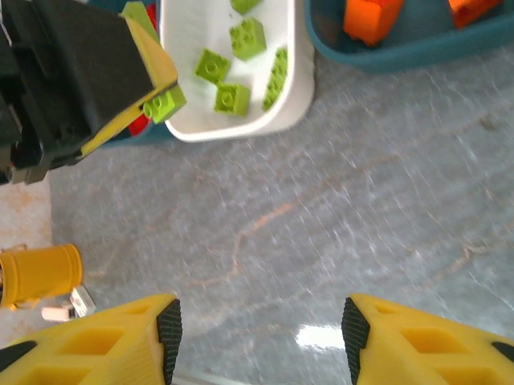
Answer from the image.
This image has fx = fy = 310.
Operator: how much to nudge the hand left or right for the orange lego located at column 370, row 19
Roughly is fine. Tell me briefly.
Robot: From here, 9 centimetres right.
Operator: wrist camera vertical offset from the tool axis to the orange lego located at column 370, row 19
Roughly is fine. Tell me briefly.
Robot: Around 9 centimetres up, I think.
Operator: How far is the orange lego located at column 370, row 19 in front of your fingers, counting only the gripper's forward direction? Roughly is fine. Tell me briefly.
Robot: About 21 centimetres, forward only.
